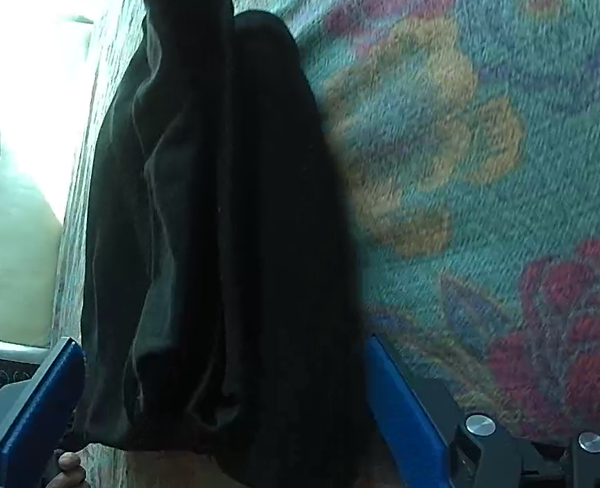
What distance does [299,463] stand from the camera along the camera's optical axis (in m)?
0.122

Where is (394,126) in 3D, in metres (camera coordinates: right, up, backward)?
(0.031, 0.037, -0.132)

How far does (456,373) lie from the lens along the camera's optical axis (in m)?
0.104

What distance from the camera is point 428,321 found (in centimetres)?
11.4

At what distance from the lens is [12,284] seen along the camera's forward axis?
1036mm

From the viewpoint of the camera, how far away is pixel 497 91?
0.099 meters

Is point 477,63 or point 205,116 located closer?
point 477,63

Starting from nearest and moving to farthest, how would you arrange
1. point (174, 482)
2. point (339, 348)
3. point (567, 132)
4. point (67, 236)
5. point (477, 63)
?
point (567, 132) < point (477, 63) < point (339, 348) < point (174, 482) < point (67, 236)

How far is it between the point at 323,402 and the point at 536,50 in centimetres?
11.7

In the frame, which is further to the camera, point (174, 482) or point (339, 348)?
point (174, 482)

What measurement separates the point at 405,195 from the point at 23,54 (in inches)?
66.76

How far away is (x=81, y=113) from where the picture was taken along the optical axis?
119.1 cm

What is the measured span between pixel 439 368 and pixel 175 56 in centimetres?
14.4

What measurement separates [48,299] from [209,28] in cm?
118.6

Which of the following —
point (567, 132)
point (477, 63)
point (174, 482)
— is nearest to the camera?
point (567, 132)

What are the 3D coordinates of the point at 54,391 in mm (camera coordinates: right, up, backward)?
(-59, -38, -88)

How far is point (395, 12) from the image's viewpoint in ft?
0.429

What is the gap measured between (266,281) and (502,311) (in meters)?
0.075

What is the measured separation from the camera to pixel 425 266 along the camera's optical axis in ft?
0.386

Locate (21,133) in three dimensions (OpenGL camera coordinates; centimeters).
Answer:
(-93.2, 37.6, -117.3)

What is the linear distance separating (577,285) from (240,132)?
119 millimetres

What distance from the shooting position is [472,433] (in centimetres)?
7.8
